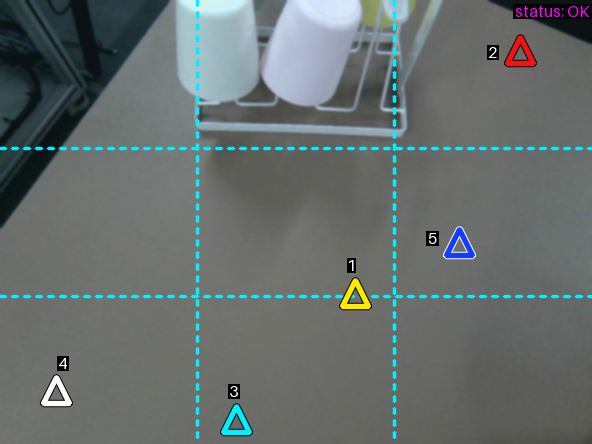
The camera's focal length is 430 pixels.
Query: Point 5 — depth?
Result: 44.3 cm
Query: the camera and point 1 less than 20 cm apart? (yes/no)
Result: No
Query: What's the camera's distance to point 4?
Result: 37.3 cm
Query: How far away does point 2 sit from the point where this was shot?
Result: 53.0 cm
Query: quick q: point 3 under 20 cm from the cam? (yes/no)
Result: No
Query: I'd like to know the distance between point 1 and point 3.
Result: 15.7 cm
